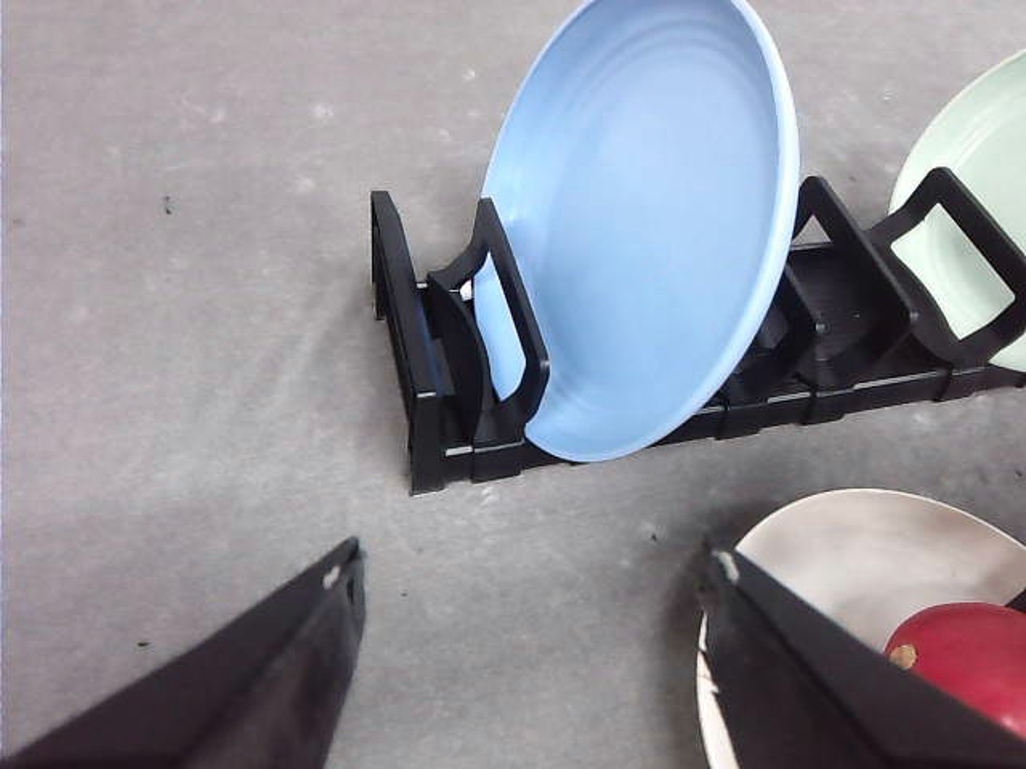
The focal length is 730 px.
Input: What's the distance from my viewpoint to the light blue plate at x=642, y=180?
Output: 0.324 m
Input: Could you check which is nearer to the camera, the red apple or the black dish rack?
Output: the red apple
